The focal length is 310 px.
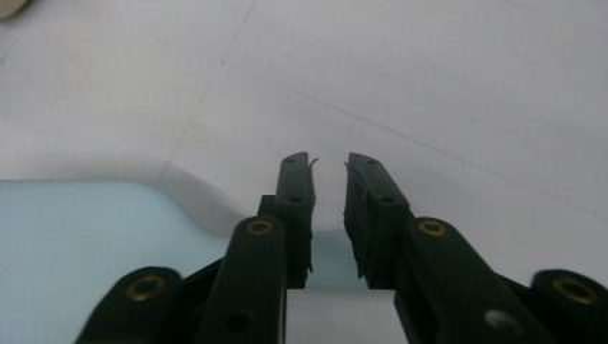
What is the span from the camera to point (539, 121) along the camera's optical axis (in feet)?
0.54

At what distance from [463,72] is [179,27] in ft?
0.54

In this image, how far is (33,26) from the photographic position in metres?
0.18

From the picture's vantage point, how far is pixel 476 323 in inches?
1.87

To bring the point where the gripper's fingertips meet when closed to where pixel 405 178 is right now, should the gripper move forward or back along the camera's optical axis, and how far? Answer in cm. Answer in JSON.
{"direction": "forward", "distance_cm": 4.9}

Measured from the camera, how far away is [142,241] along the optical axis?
0.12 m

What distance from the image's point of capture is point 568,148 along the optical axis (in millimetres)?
162

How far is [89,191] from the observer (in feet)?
0.46

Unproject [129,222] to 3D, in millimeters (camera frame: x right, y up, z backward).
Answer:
(-75, -22, -135)

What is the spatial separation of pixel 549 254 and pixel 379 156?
96 millimetres

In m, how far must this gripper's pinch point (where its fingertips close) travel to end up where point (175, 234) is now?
0.06

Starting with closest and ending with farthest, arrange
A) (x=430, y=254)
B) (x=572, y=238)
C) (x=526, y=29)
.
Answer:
(x=430, y=254)
(x=572, y=238)
(x=526, y=29)

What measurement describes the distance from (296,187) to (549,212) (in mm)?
145

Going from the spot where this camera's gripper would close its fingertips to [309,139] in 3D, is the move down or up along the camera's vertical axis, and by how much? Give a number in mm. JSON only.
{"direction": "up", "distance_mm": 24}

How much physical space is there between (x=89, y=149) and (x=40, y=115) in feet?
0.12

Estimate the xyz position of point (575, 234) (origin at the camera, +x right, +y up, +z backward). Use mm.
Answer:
(136, -31, -154)

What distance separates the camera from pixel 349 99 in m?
0.17

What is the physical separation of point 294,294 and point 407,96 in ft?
0.39

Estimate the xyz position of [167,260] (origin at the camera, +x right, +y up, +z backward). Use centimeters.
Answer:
(-4.9, -3.2, -11.2)

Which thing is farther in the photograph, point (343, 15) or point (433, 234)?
point (343, 15)

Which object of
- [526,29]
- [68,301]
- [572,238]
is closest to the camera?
[68,301]

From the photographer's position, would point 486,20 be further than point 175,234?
Yes

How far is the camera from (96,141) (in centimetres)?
17.0

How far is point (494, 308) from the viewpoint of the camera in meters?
0.05

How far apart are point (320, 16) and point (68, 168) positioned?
16.3 centimetres

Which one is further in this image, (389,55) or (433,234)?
(389,55)

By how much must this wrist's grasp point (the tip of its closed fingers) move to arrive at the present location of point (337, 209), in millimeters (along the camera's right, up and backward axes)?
(9, -13, -47)
